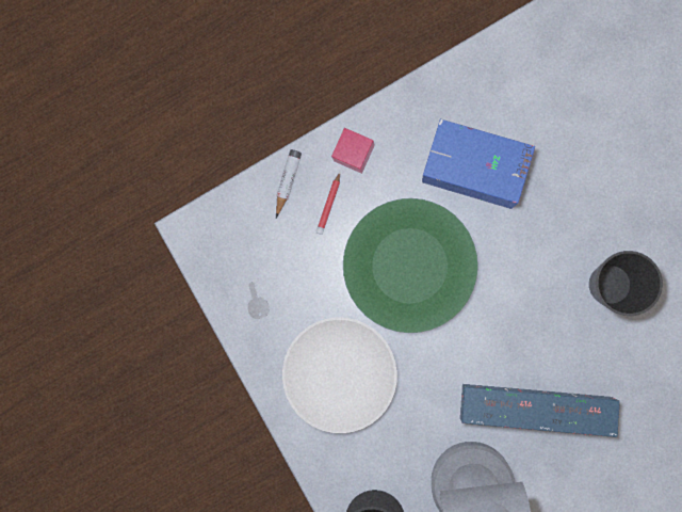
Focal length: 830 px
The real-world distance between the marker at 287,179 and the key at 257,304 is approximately 6.5 inches.
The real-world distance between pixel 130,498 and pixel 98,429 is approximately 7.0 inches.
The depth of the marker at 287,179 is 41.6 inches.
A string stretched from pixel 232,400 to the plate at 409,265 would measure 39.0 inches.
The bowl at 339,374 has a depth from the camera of 41.3 inches.
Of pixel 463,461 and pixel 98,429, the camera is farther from pixel 98,429.
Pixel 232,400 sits 75.7 inches from the camera.
